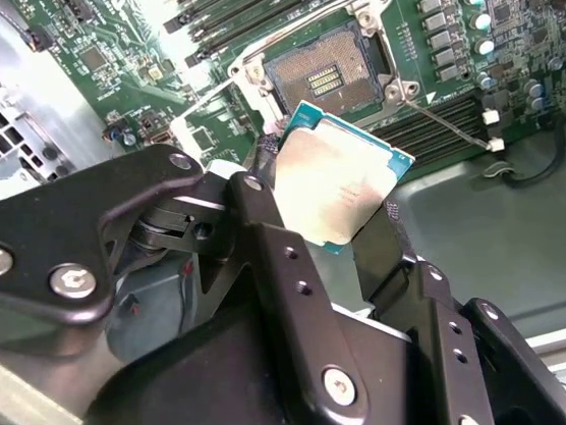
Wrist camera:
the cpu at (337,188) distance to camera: 0.149 meters
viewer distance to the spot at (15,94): 0.274 meters
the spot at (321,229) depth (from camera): 0.161 meters
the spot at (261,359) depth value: 0.069 meters
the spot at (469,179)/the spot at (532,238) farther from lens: the spot at (469,179)
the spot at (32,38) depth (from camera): 0.223 meters
